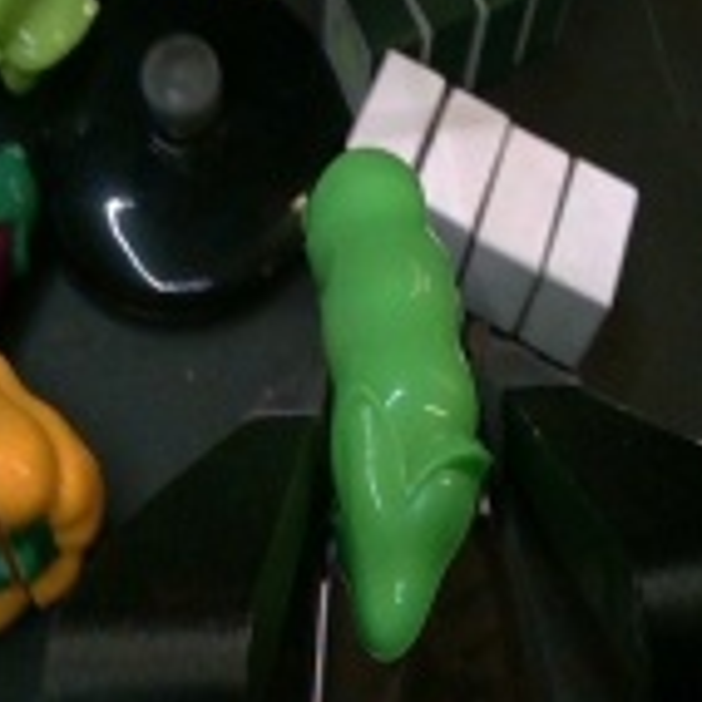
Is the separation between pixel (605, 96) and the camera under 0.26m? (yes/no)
no
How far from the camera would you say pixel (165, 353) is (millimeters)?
approx. 277mm
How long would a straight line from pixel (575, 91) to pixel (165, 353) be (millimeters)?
approx. 195mm
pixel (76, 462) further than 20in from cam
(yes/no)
no
